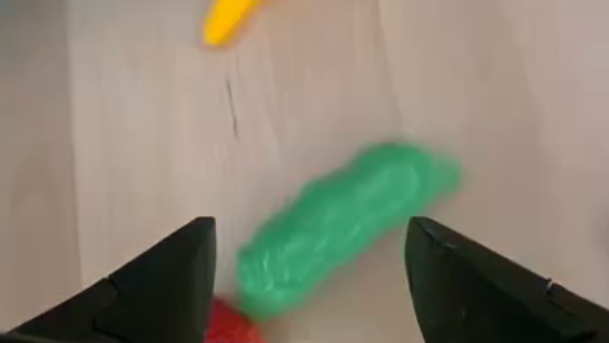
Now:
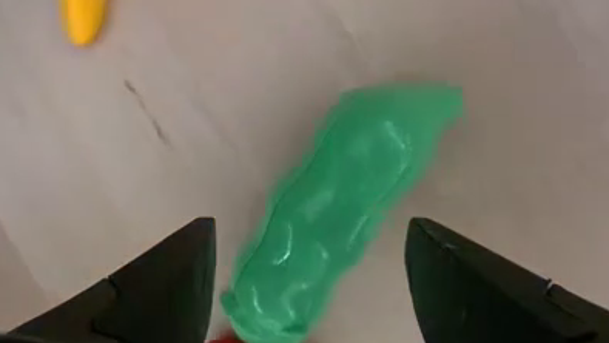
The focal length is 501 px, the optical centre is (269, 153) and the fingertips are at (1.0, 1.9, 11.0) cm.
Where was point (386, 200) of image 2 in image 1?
[384, 219]
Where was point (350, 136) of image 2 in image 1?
[379, 166]
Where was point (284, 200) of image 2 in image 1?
[313, 195]
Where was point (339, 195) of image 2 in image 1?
[352, 204]
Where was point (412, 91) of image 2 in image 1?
[430, 156]
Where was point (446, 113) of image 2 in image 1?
[448, 180]
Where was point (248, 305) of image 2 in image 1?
[260, 261]
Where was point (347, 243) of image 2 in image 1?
[349, 236]
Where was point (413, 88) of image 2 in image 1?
[431, 155]
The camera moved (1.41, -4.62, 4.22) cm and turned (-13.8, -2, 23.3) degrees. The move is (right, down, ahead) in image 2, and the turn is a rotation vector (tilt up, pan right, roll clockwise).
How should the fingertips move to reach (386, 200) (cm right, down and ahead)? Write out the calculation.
Match in image 1: (384, 219)
Lens distortion: small
Without the rotation = (384, 219) rotated by (13.8, 2, -23.3) degrees = (396, 46)
Disparity in y = 46 - 200 = -154 px
Pixels from centre = 46 - 153 = -107 px
Depth = (focal length * move down - pixels from centre * move ahead) / disparity = (501 * (-4.62) - (-107) * 4.22) / (-154) = (-2314.62 - (-451.54)) / (-154) = -1863.08 / (-154) = 12.1 cm
Right of the camera = (x - centre x) * depth / focal length = (386 - 269) * 12.1 / 501 = 2.8 cm
Down from the camera = (y - centre y) * depth / focal length = (200 - 153) * 12.1 / 501 = 1.1 cm
Offset = (right, down, depth) - fingertips = (2.8, 1.1, 12.1) - (1.0, 1.9, 11.0) = (1.8, -0.8, 1.1) cm
If I closed now, would that point be between the fingertips? maybe
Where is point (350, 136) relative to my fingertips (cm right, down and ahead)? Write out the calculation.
Match in image 1: (379, 166)
Lens distortion: small
Without the rotation = (379, 166) rotated by (13.8, 2, -23.3) degrees = (372, -4)
Disparity in y = -4 - 136 = -140 px
Pixels from centre = -4 - 153 = -157 px
Depth = (focal length * move down - pixels from centre * move ahead) / disparity = (501 * (-4.62) - (-157) * 4.22) / (-140) = (-2314.62 - (-662.54)) / (-140) = -1652.08 / (-140) = 11.8 cm
Right of the camera = (x - centre x) * depth / focal length = (350 - 269) * 11.8 / 501 = 1.9 cm
Down from the camera = (y - centre y) * depth / focal length = (136 - 153) * 11.8 / 501 = -0.4 cm
Offset = (right, down, depth) - fingertips = (1.9, -0.4, 11.8) - (1.0, 1.9, 11.0) = (0.9, -2.3, 0.8) cm
If I closed now, would that point be between the fingertips? no
